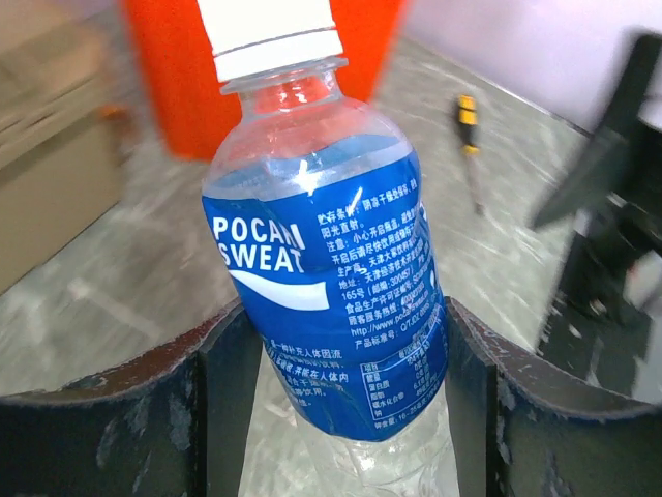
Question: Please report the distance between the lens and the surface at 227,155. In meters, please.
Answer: It's 0.109 meters away.

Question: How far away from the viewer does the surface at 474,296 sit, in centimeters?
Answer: About 49.6 centimeters from the camera.

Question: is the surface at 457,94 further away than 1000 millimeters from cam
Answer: No.

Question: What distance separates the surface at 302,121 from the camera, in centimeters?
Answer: Approximately 10.4 centimeters.

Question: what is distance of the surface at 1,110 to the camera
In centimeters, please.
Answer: Estimated at 29.4 centimeters.

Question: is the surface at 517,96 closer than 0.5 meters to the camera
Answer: No.

